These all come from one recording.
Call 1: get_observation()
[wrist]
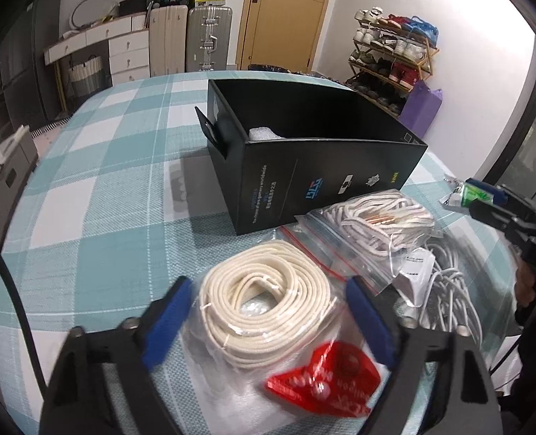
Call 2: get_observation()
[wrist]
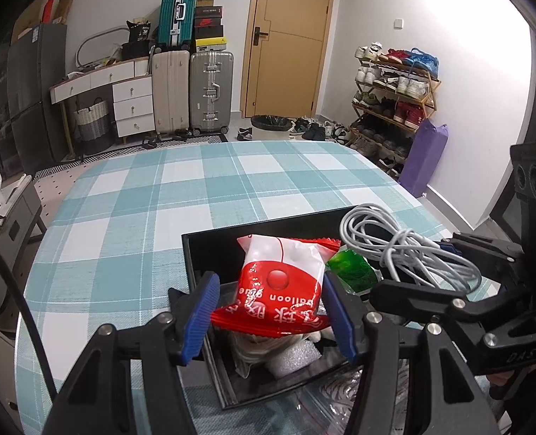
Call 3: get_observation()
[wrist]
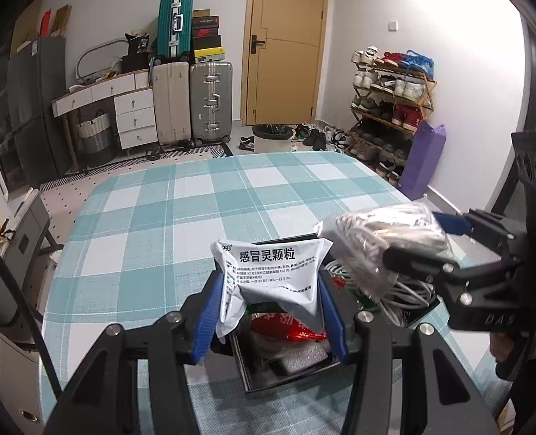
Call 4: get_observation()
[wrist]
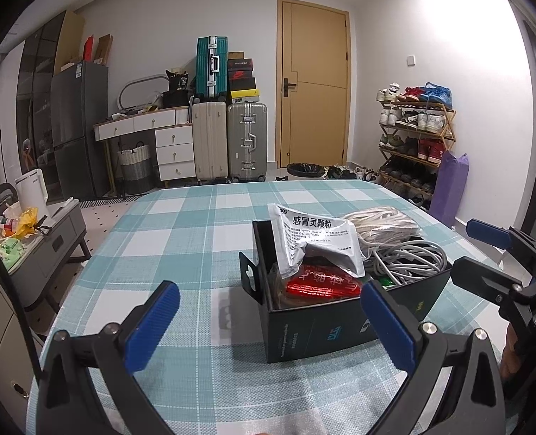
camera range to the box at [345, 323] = 138mm
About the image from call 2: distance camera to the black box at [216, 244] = 161mm
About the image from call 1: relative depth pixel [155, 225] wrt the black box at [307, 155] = 30mm
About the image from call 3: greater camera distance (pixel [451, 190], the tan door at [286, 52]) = The tan door at [286, 52]
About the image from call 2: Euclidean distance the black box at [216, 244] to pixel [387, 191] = 368mm
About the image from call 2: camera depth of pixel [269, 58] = 1817mm
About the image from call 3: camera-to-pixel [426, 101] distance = 1026mm
